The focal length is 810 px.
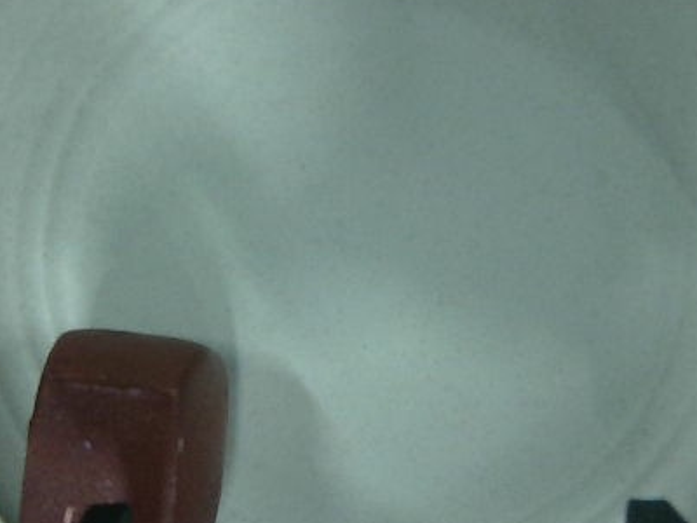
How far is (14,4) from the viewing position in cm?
14.7

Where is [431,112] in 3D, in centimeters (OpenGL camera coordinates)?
(1.7, 3.0, -16.4)

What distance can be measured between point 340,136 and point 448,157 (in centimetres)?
2.3

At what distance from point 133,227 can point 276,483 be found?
67mm

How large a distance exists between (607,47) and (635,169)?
0.083 ft

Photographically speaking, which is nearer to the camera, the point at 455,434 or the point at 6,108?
the point at 6,108

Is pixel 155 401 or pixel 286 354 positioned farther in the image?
pixel 286 354

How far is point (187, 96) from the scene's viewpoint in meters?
0.17

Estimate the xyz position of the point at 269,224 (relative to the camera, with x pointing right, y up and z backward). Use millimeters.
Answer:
(-17, 8, -172)

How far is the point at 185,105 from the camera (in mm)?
166

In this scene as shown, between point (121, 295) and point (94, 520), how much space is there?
5.4 cm

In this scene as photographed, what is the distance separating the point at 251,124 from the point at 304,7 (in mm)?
26

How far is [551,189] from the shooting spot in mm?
167

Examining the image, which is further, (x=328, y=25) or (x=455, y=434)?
(x=455, y=434)

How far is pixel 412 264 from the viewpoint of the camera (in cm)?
17.2

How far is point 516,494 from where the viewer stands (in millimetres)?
185

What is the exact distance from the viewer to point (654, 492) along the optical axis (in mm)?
181

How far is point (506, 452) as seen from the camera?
18.3cm

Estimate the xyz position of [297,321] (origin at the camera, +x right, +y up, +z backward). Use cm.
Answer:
(-1.1, -1.3, -17.7)

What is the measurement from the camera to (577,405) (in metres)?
0.18

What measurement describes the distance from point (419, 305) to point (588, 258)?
3.6 centimetres
